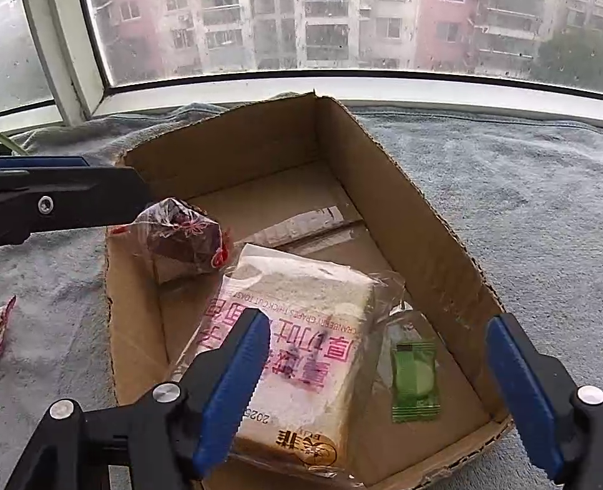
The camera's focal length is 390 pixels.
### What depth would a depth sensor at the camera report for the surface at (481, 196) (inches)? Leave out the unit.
10.9

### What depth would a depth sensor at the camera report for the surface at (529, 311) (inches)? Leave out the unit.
8.2

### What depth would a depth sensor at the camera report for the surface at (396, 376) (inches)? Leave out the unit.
7.4

